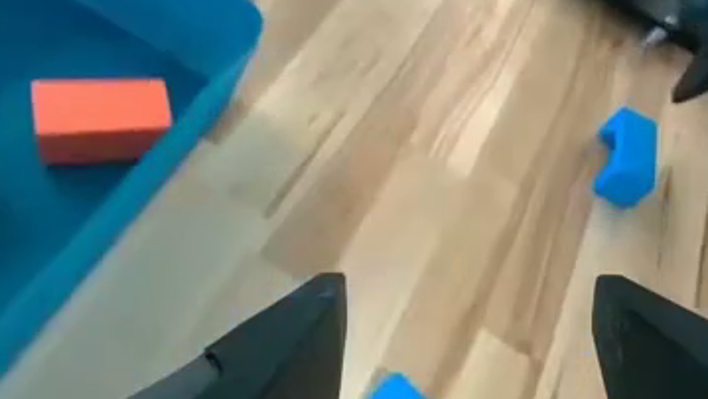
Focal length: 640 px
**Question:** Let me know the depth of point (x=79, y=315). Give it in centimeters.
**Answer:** 30.7 centimeters.

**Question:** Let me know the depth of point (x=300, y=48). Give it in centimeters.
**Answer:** 41.8 centimeters.

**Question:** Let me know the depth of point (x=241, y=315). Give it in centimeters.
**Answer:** 32.7 centimeters.

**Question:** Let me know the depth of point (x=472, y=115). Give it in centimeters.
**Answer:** 43.1 centimeters.

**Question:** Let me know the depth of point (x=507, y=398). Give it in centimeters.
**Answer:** 34.3 centimeters.

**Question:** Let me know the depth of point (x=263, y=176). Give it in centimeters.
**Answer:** 36.6 centimeters.

